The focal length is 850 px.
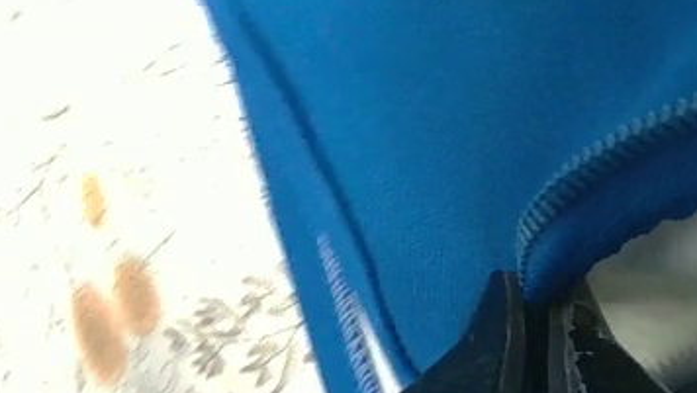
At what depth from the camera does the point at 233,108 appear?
248 mm

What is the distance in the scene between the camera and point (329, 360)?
0.23 metres

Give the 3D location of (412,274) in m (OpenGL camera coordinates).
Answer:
(0.015, -0.018, -0.198)

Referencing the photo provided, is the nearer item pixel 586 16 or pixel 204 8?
pixel 586 16

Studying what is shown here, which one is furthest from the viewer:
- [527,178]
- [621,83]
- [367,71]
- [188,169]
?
[188,169]

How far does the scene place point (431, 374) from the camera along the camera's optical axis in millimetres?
98

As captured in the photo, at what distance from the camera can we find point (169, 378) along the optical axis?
309 millimetres

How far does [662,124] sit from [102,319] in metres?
0.26

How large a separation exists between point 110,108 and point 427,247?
15.0 cm

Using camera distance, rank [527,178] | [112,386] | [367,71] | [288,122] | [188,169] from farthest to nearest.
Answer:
[112,386] > [188,169] > [288,122] > [367,71] > [527,178]

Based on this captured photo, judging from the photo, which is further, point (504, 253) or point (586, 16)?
point (504, 253)

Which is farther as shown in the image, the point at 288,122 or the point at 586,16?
the point at 288,122

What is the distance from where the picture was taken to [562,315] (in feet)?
0.38

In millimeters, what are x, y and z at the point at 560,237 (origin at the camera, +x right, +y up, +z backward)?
(34, -7, -133)

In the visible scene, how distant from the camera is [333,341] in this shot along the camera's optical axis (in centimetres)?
22.5

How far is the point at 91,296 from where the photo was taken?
0.34 m

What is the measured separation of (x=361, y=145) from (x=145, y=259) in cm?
12.7

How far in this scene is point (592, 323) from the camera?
111mm

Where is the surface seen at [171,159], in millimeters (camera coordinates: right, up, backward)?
(-52, 12, -279)

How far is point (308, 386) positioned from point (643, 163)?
0.14 metres

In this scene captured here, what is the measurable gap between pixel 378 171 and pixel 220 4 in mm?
68

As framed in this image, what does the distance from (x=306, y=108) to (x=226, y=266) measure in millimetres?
72

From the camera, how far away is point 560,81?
15.7 cm
